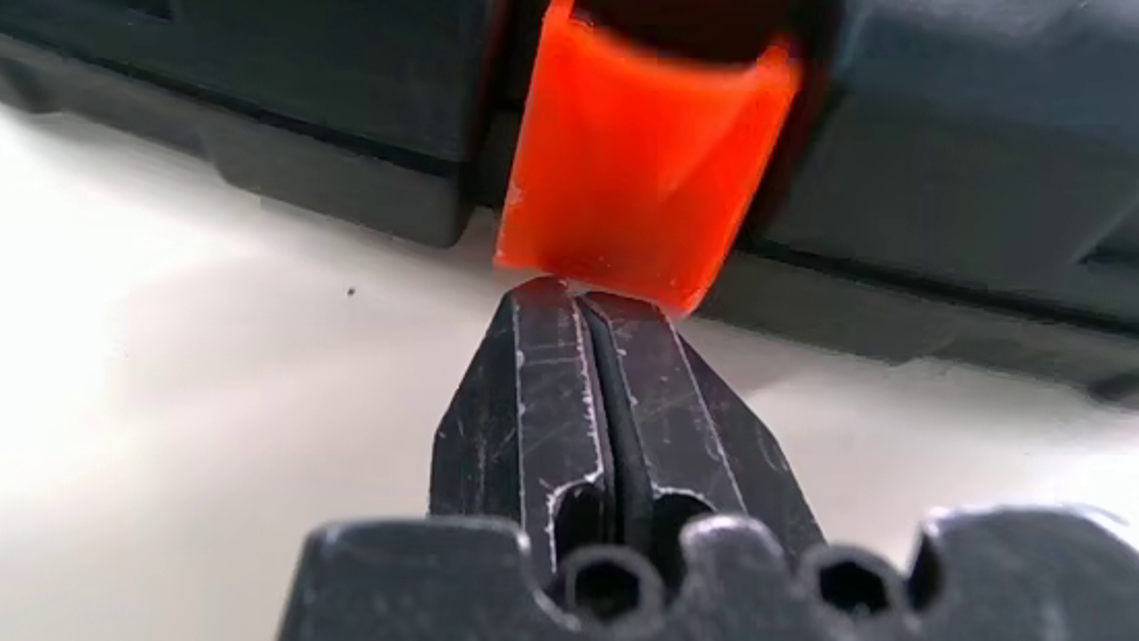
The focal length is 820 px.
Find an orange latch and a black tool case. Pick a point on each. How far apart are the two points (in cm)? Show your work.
Orange latch: at (645, 145), depth ≈ 8.2 cm
Black tool case: at (292, 11), depth ≈ 9.0 cm
Difference across the image ≈ 4.1 cm
Depth difference = 9.0 − 8.2 = 0.8 cm
Straight-line distance = √(difference across the image² + depth difference²) = √(4.1² + 0.8²) = 4.2 cm
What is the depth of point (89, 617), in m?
0.101
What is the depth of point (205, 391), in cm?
11.5
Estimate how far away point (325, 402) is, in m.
0.115
